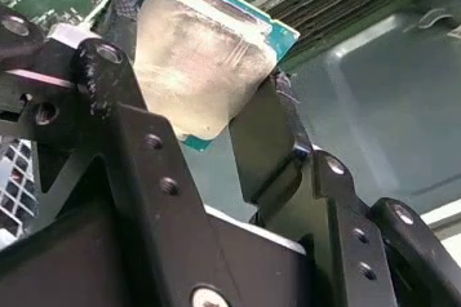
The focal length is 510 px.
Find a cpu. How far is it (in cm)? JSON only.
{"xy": [195, 59], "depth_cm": 14.6}
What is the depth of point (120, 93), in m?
0.101
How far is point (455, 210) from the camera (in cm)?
20.3
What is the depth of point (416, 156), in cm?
24.0
